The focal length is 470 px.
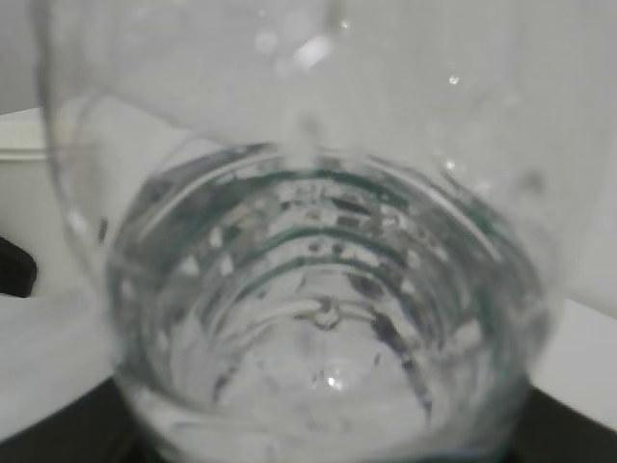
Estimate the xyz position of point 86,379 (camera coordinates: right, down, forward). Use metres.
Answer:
(-0.168, 0.124, 0.356)

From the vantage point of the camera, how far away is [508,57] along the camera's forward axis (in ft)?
1.461

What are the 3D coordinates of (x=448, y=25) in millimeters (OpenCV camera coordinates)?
(134, -183, 462)

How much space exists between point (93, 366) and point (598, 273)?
47.8 cm

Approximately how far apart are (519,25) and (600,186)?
0.169m

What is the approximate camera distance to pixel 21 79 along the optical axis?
79.3cm

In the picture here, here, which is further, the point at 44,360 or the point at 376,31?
the point at 376,31

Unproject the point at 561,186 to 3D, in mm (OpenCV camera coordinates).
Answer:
(247, -27, 470)

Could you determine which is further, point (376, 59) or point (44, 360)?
point (376, 59)

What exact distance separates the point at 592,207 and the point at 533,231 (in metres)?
0.061

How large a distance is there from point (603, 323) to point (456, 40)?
318 mm

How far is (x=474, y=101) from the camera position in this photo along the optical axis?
482 mm

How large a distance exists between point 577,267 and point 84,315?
0.482 metres

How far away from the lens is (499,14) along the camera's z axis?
0.434m

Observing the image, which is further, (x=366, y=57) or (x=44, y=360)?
(x=366, y=57)

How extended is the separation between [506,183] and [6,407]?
0.480 meters

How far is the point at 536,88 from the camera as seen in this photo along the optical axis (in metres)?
0.444

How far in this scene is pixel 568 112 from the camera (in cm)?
43.8

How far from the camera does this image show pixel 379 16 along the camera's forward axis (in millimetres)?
496

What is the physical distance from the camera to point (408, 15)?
18.86 inches

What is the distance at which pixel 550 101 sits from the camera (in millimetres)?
442
